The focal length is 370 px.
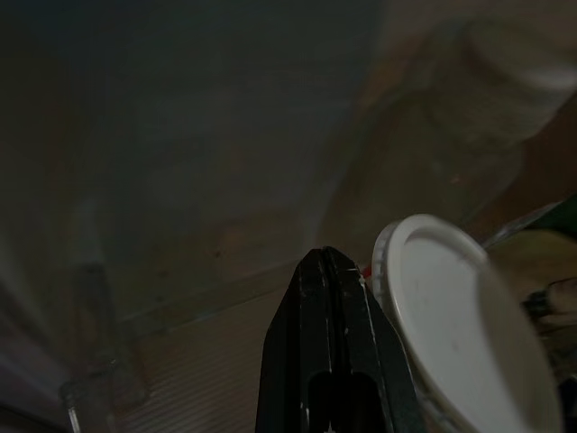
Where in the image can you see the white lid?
(460, 316)

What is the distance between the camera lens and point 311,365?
6.7cm

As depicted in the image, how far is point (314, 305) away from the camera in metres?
0.079

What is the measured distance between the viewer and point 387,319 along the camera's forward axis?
0.250 feet

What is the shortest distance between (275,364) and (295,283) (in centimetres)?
2.3

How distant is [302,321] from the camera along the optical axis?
0.248 feet

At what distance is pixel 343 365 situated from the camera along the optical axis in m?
0.069

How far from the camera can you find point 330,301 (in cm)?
8.2

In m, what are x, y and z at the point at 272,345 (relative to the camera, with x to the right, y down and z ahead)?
(-0.004, 0.027, 0.076)

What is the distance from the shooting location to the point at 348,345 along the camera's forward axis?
0.069m

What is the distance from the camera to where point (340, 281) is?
0.280 feet

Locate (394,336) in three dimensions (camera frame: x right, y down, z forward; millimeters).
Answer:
(21, 25, 73)
